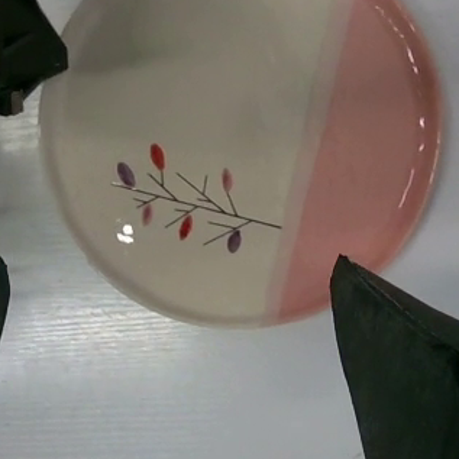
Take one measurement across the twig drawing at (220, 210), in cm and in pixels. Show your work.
Real size ≈ 9.8 cm
Endpoints: (118, 174), (278, 230)
Size in the image = √((278 - 118)² + (230 - 174)²) = 170 px
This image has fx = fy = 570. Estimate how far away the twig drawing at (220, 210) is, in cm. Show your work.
Depth = focal length · real size / size in the image = 570 · 9.8 / 170 = 32.9 cm
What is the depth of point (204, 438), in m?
0.336
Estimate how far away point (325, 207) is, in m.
0.314
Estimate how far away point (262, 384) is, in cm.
32.8
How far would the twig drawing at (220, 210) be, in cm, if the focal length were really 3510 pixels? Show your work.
Depth = focal length · real size / size in the image = 3510 · 9.8 / 170 = 202.3 cm
